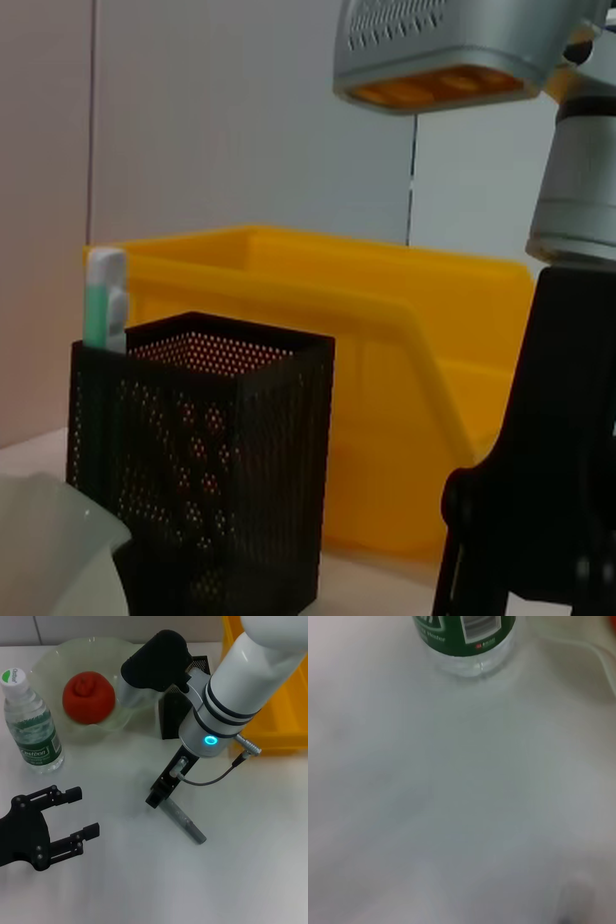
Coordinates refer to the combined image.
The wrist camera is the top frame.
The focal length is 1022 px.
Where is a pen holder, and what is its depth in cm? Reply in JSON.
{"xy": [208, 456], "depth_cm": 36.1}
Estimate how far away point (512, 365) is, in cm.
56.4
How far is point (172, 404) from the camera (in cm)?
36.3
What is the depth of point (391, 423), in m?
0.451
